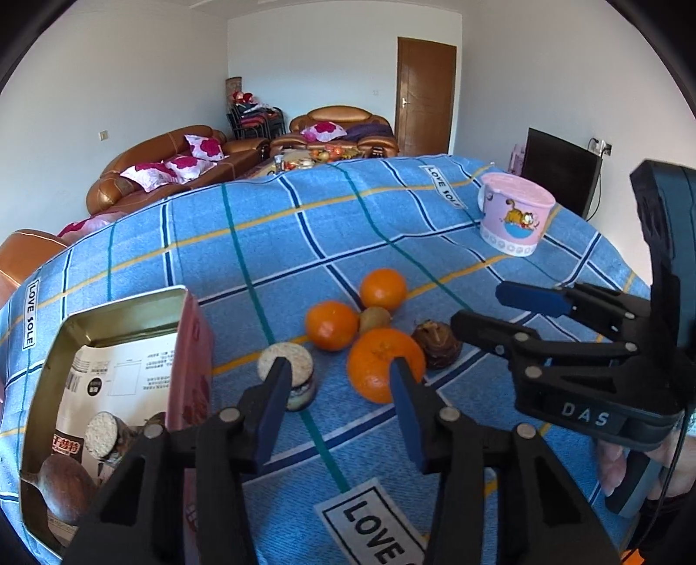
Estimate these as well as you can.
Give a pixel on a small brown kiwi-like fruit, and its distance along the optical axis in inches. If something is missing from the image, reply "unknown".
(x=374, y=319), 7.1 in

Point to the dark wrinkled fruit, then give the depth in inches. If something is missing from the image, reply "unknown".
(x=438, y=346), 6.4 in

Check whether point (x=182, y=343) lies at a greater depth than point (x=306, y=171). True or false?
False

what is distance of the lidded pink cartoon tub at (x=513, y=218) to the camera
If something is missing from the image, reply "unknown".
Around 10.0 in

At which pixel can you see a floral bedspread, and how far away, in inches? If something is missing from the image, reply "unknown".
unknown

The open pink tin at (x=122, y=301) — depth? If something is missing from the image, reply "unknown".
Around 6.2 in

